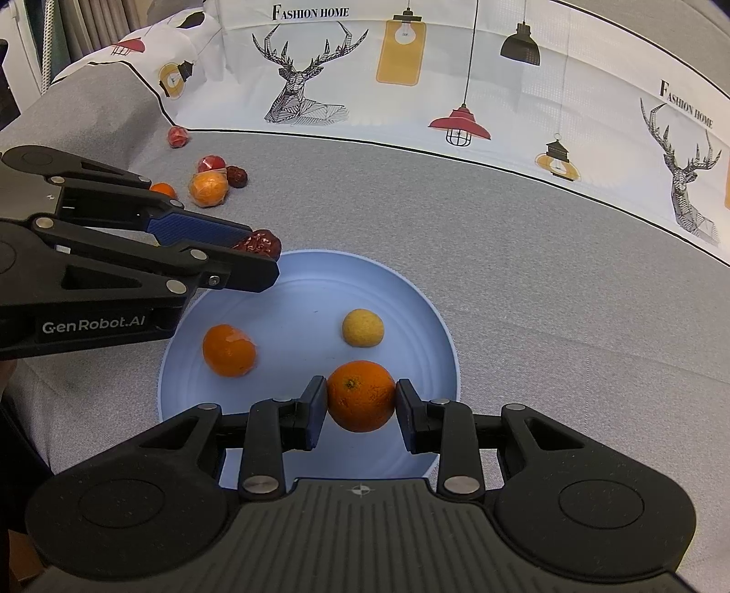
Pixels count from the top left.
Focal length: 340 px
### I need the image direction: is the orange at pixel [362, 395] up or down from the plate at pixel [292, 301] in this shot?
down

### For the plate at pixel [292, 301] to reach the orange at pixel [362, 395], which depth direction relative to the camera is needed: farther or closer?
closer

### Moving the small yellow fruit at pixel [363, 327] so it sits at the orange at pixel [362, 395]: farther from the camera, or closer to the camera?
closer

